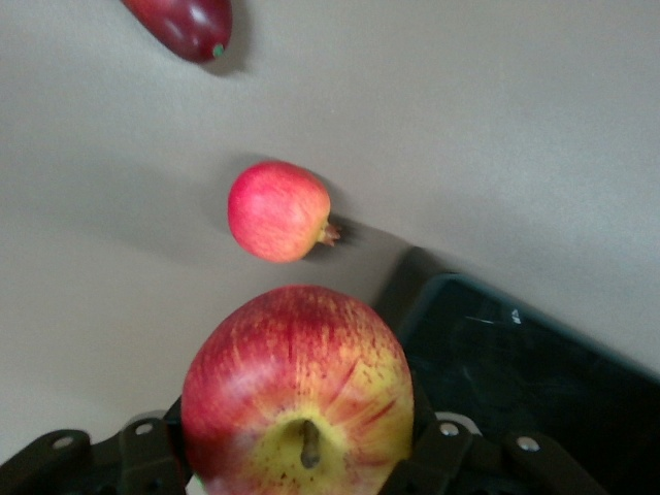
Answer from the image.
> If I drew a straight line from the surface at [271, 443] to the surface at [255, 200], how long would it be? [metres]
0.191 metres
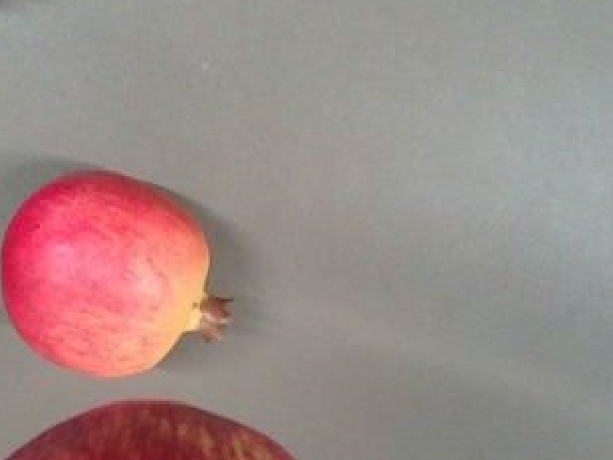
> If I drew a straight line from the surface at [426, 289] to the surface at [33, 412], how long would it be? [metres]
0.182 metres
